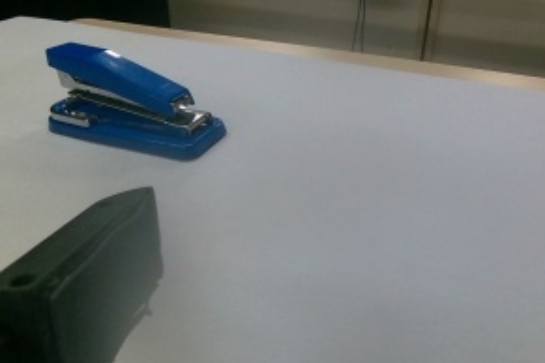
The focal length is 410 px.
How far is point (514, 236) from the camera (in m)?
0.214
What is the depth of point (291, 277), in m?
0.192
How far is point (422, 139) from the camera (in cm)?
29.9
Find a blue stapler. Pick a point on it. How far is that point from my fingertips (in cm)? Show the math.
Where the fingertips would meet: pixel (350, 197), depth ≈ 11.2 cm
Blue stapler: pixel (126, 109), depth ≈ 28.7 cm
Ahead = object depth − fingertip depth = 28.7 − 11.2 = 17.5 cm
Right of the fingertips ≈ -14.4 cm
Down from the fingertips ≈ -5.2 cm
Total distance = √(ahead² + right² + down²) = √(17.5² + (-14.4)² + (-5.2)²) = 23.3 cm
